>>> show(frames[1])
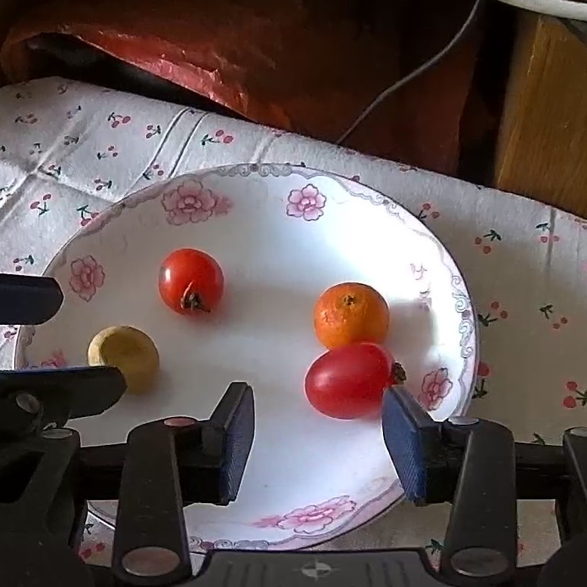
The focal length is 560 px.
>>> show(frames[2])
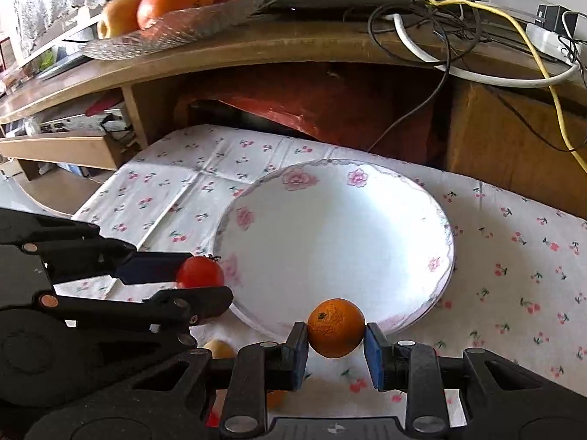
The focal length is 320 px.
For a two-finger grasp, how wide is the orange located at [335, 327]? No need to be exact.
28 mm
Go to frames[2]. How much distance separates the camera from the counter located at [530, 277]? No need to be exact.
242 mm
